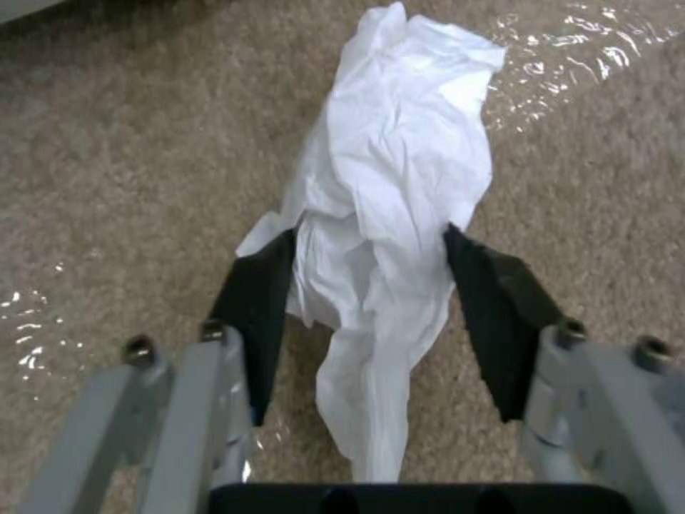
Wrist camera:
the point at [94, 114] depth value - 5.8 inches
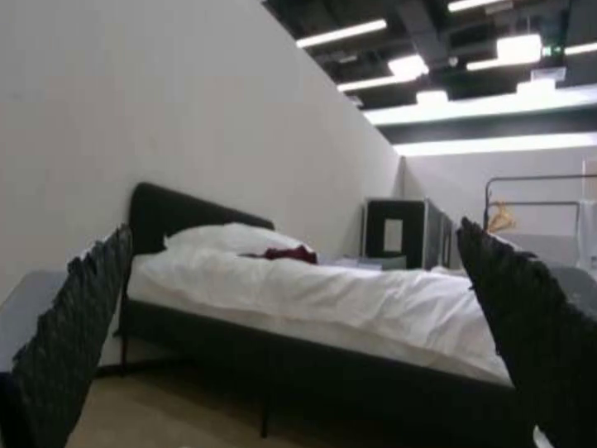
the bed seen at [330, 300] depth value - 56.7 inches
